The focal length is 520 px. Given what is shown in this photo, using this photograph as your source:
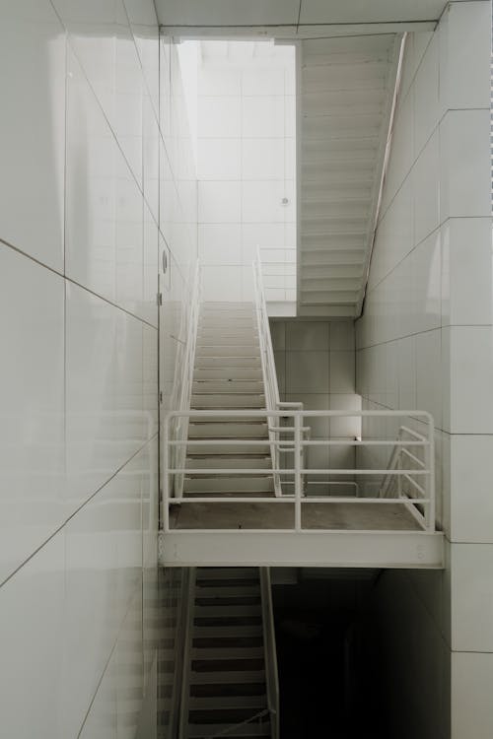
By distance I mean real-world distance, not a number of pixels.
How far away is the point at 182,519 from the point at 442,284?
2424mm

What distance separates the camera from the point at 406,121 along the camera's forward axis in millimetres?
4410

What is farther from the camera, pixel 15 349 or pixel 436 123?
pixel 436 123

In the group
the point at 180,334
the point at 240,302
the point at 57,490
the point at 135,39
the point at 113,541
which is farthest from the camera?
the point at 240,302

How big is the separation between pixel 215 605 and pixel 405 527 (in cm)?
283

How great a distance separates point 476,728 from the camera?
312 cm

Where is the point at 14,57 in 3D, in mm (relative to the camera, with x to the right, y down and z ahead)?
(-514, -691, 1141)

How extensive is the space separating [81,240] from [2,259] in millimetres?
602

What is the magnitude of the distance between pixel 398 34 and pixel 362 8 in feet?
3.86

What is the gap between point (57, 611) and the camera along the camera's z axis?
145 cm

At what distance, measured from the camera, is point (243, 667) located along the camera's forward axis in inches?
197

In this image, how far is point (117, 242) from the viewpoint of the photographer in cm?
219

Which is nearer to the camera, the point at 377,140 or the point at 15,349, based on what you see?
the point at 15,349

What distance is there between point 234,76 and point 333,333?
4258 millimetres

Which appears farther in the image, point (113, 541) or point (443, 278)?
point (443, 278)

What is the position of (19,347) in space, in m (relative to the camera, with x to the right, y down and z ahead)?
(-0.52, -0.05, 1.17)

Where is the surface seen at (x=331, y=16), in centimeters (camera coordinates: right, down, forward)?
(55, -229, 334)

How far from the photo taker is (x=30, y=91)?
1233 millimetres

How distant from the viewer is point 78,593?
1.65m

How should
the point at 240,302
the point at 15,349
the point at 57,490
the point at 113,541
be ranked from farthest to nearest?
the point at 240,302 > the point at 113,541 > the point at 57,490 > the point at 15,349

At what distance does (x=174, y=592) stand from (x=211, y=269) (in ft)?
16.4

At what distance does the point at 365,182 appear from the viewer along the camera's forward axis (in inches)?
215

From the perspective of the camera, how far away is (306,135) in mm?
5094
